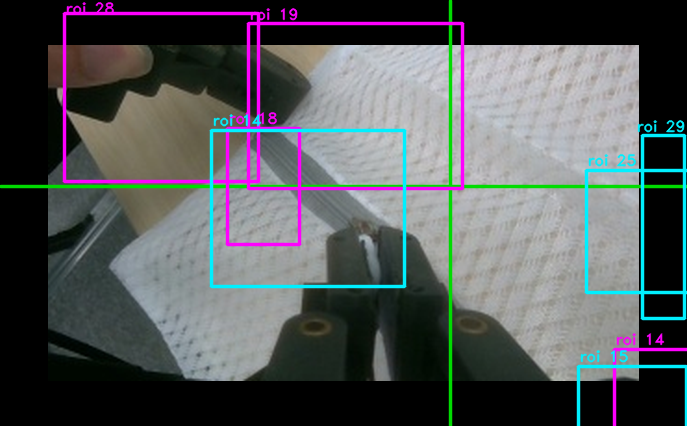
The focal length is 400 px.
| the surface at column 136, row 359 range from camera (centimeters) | 103 |
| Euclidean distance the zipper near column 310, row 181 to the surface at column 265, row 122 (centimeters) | 4 |
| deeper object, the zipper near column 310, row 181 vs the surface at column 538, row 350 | zipper near column 310, row 181 |
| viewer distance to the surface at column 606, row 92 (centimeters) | 14 |
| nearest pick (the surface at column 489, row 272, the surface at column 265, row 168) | surface at column 489, row 272 |
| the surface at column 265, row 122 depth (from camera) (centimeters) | 18 |
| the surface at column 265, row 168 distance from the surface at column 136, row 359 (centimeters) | 107 |
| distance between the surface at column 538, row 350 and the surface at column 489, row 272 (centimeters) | 3 |
